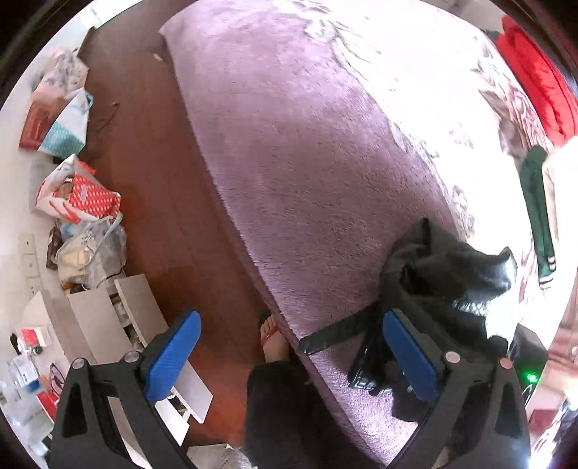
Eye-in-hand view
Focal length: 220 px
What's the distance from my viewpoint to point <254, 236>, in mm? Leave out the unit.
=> 286
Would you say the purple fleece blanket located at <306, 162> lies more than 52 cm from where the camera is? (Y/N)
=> N
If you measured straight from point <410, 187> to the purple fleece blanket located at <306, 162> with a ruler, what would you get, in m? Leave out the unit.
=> 0.158
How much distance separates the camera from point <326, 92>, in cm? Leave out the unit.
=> 29.0
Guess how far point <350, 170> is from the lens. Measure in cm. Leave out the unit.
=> 28.5
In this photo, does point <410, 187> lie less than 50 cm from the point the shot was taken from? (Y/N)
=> Y
